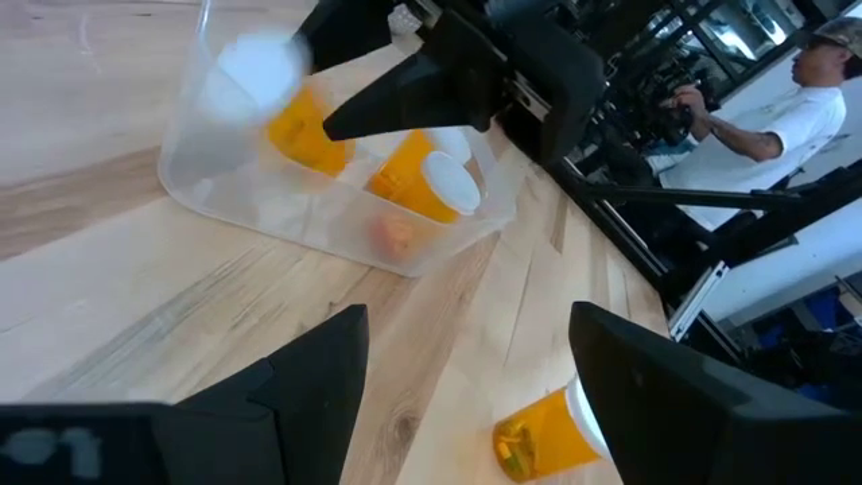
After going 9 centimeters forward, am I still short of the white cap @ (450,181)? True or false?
True.

